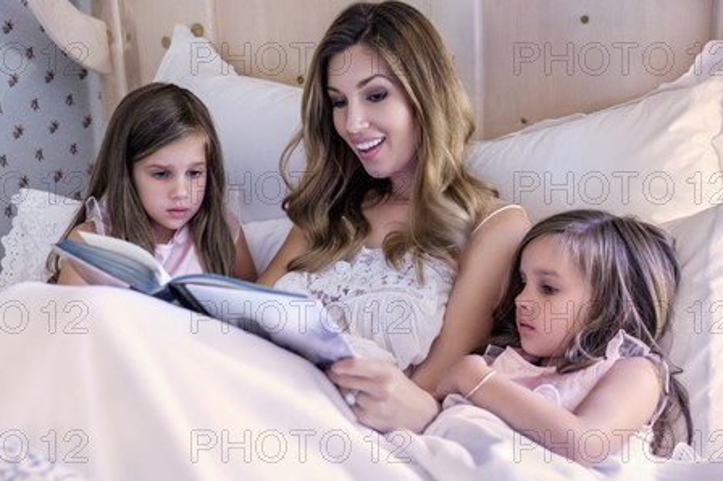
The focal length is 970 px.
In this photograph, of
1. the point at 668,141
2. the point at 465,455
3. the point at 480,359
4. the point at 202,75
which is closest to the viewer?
the point at 465,455

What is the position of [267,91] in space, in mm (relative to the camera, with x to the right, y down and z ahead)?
(-163, -257, 1661)

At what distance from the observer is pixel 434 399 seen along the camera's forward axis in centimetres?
113

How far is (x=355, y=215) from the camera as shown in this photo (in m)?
1.46

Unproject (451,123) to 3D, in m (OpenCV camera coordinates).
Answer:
(0.13, -0.17, 1.37)

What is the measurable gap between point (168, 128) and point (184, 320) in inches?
23.4

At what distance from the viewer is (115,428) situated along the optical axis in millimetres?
888

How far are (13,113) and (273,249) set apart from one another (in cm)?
63

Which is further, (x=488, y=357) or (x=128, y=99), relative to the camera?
(x=128, y=99)

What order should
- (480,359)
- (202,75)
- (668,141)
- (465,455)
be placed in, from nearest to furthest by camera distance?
(465,455) < (480,359) < (668,141) < (202,75)

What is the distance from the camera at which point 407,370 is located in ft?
4.25

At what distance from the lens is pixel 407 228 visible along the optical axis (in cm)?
136

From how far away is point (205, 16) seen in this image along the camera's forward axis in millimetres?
1809

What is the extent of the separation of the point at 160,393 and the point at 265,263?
76 cm

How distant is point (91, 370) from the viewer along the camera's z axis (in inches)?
35.6

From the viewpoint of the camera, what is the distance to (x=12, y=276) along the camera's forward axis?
1.60 m

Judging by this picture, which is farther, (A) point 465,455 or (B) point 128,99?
(B) point 128,99

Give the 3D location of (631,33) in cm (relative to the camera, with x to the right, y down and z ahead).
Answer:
(41, -31, 146)

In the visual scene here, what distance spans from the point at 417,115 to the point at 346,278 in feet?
0.82

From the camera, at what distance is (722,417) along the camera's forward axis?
111 centimetres

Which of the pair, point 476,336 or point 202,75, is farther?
point 202,75

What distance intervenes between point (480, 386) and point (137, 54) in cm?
115

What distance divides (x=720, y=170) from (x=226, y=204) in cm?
77
